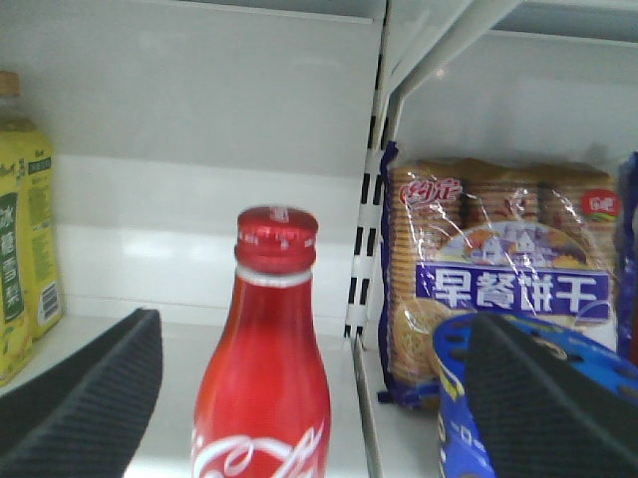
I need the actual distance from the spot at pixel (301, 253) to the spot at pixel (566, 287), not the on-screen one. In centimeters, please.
28.0 centimeters or so.
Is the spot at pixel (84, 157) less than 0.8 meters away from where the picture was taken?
yes
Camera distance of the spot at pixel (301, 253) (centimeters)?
Maybe 16.9 centimeters.
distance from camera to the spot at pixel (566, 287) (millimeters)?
The spot at pixel (566, 287) sits about 371 millimeters away.
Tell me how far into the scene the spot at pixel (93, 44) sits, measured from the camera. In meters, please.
I'd say 0.418 meters.
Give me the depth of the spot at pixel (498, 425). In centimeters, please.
I'd estimate 9.5 centimeters.
